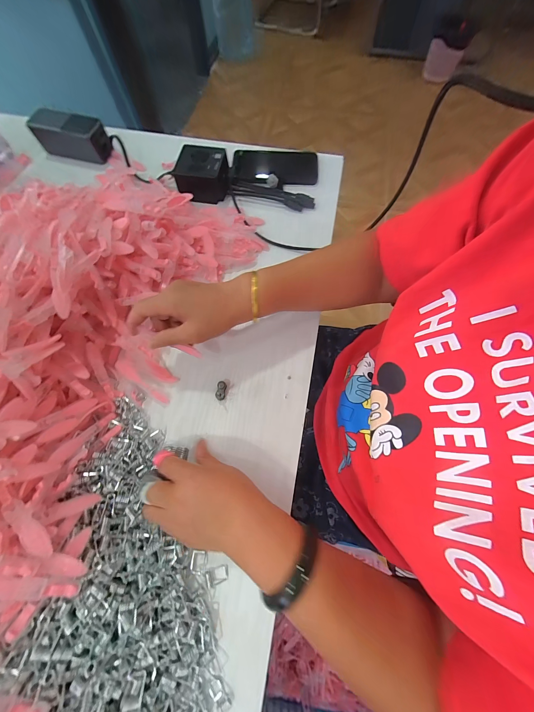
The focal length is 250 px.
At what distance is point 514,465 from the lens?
0.17 metres

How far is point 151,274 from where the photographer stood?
0.34 metres

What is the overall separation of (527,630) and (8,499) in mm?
378

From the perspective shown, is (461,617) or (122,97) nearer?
(461,617)

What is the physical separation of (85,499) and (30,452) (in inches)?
2.72

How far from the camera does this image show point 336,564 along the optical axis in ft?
0.76

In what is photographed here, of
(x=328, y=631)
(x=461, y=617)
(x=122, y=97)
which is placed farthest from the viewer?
(x=122, y=97)

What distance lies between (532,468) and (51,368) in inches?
17.80

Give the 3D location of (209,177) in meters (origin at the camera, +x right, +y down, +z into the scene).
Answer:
(-0.093, -0.288, 0.406)

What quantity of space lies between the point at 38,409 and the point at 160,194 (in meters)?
0.36

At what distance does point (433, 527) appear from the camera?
187 millimetres

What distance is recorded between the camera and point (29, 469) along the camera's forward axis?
0.23 meters

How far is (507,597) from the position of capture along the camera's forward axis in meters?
0.15

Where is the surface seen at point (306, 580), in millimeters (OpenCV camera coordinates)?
(34, 194, 217)

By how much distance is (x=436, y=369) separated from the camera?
22.4cm

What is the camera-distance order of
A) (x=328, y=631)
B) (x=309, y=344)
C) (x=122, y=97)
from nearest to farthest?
(x=328, y=631), (x=309, y=344), (x=122, y=97)

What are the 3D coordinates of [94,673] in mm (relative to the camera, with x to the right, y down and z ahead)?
(-142, 261, 206)

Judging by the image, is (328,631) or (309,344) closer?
(328,631)

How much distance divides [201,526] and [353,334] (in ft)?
1.42

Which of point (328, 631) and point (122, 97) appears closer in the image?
point (328, 631)

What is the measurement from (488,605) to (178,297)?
1.092 ft

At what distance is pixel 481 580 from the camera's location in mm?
159

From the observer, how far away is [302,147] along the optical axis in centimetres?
213.1
